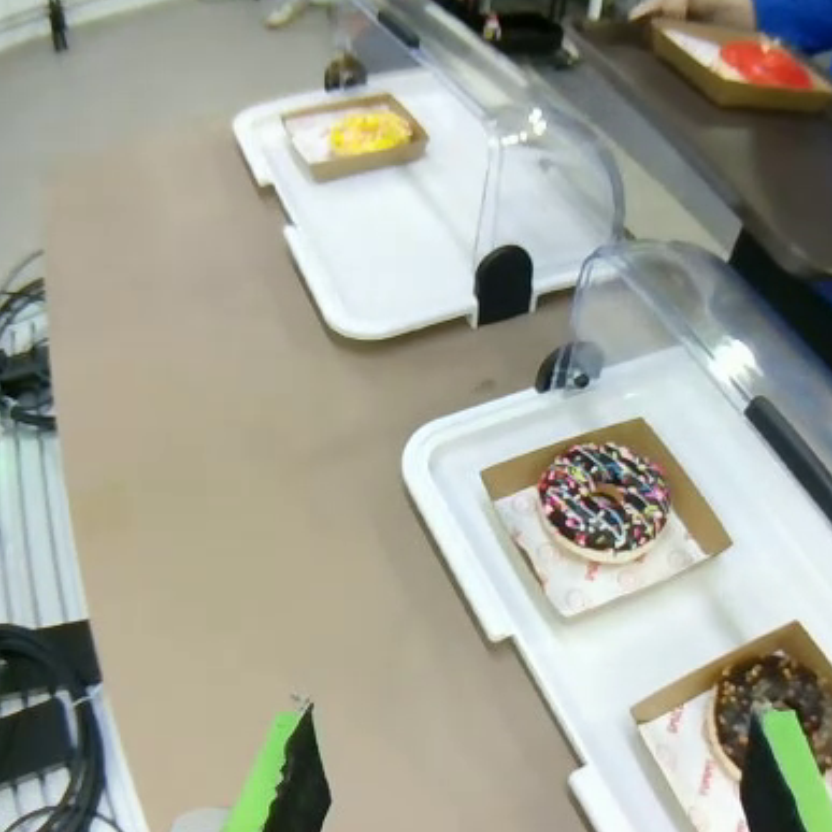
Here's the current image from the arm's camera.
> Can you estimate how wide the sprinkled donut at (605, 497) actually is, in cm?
For the sprinkled donut at (605, 497), the width is 9.1 centimeters.
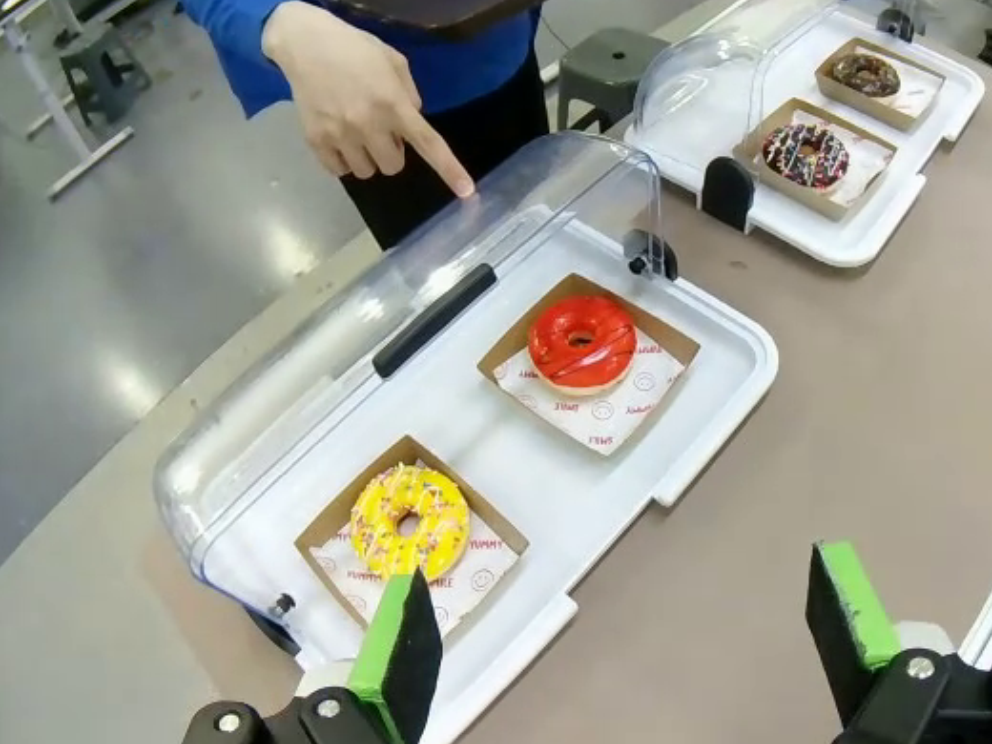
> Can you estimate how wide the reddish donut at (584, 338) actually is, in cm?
For the reddish donut at (584, 338), the width is 8.9 centimeters.
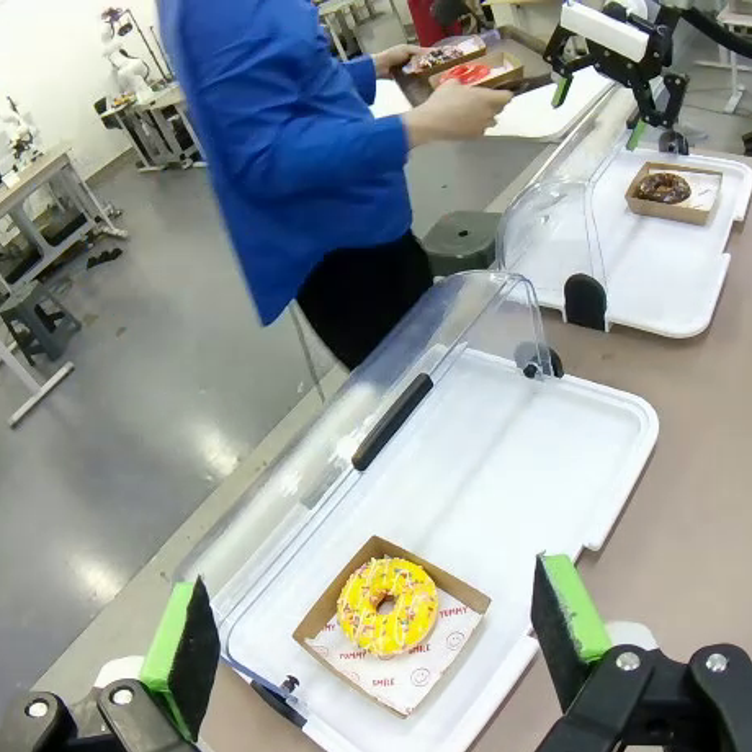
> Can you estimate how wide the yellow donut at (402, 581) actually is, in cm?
For the yellow donut at (402, 581), the width is 9.1 centimeters.
